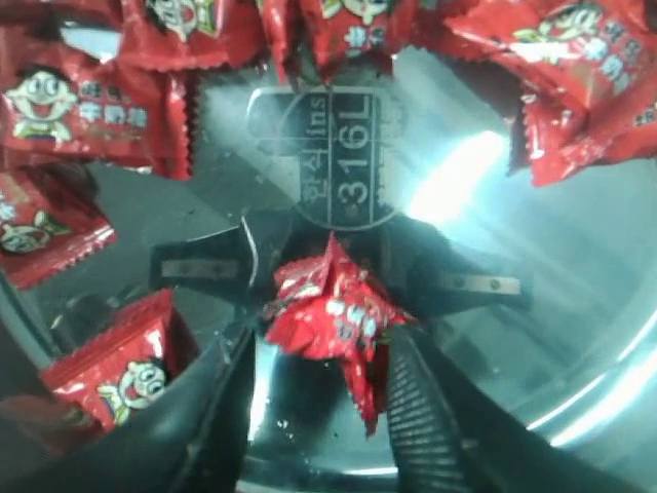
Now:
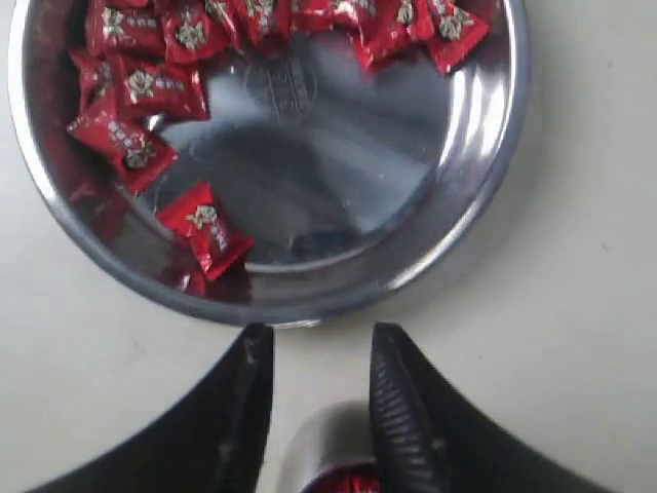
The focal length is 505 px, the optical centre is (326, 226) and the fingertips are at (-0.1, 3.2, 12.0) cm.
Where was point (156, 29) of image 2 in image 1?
out of view
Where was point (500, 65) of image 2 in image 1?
out of view
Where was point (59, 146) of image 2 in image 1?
out of view
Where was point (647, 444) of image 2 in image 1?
out of view
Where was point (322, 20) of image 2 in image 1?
[475, 50]
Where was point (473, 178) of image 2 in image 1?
out of view
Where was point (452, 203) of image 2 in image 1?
out of view
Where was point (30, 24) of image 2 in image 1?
out of view
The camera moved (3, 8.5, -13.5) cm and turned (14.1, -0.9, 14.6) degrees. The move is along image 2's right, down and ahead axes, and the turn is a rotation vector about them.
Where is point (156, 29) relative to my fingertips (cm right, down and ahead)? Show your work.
In image 1: out of view, so can't triangulate
Estimated depth ≈ 25.4 cm
Right of the camera = (x − centre x) × depth ÷ focal length = (156 − 326) × 25.4 ÷ 505 = -8.6 cm
Down from the camera = (y − centre y) × depth ÷ focal length = (29 − 226) × 25.4 ÷ 505 = -9.9 cm
Offset = (right, down, depth) − fingertips = (-8.6, -9.9, 25.4) − (-0.1, 3.2, 12.0) = (-8.5, -13.1, 13.4) cm
Between the fingers? no
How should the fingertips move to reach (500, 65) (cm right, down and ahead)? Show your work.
In image 1: out of view, so can't triangulate
Estimated depth ≈ 23.3 cm
Right of the camera = (x − centre x) × depth ÷ focal length = (500 − 326) × 23.3 ÷ 505 = 8.0 cm
Down from the camera = (y − centre y) × depth ÷ focal length = (65 − 226) × 23.3 ÷ 505 = -7.4 cm
Offset = (right, down, depth) − fingertips = (8.0, -7.4, 23.3) − (-0.1, 3.2, 12.0) = (8.1, -10.6, 11.3) cm
Between the fingers? no
